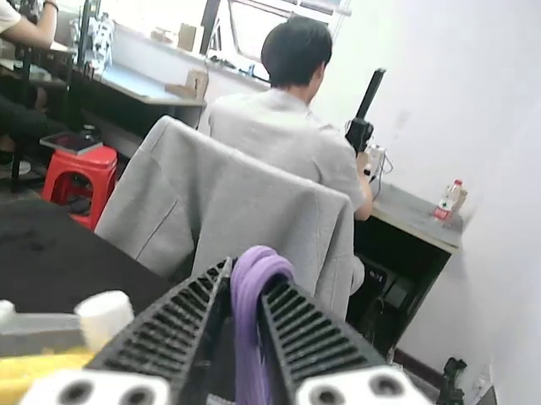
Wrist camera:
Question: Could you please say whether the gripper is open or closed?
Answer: The gripper is closed around an item, with its jaws held slightly apart by it.

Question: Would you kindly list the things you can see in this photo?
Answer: In view are a seated person with dark hair, a chair with a grey garment over it, a red stool, desks, a bottle with a red cap, a window, a white wall, a white cylindrical object, something yellow, and a black ribbed gripper with a purple item.

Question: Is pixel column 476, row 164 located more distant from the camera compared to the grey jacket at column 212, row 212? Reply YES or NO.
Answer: YES.

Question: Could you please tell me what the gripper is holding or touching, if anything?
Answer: The gripper is holding a soft-looking purple loop or band between its jaws.

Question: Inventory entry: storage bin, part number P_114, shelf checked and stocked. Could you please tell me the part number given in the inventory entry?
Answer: The part number given in the entry is P_114.

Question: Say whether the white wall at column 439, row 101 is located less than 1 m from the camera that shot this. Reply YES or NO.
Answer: NO.

